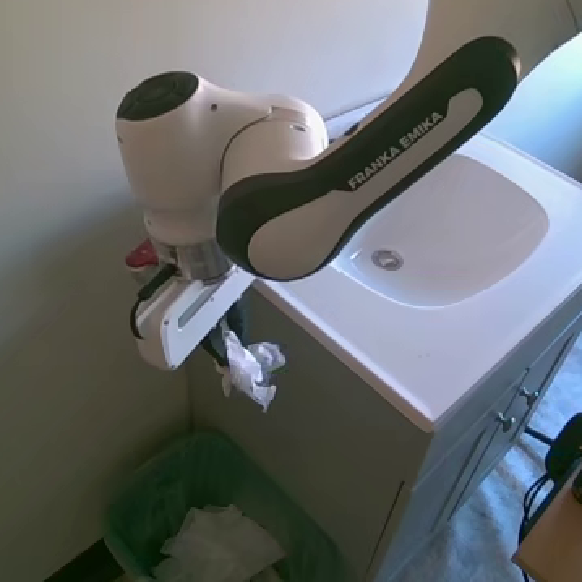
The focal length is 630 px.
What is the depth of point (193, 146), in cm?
51.0
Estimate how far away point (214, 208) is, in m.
0.561
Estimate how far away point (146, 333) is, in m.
0.592
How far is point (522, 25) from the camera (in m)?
0.439
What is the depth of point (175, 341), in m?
0.613
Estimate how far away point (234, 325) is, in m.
0.713
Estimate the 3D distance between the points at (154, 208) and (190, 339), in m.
0.151
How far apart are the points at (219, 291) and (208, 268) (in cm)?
6.2
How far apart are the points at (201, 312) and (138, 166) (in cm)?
17.6
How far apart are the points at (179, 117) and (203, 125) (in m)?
0.023
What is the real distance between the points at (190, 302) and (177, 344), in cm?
4.3
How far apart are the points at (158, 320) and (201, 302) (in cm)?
6.1
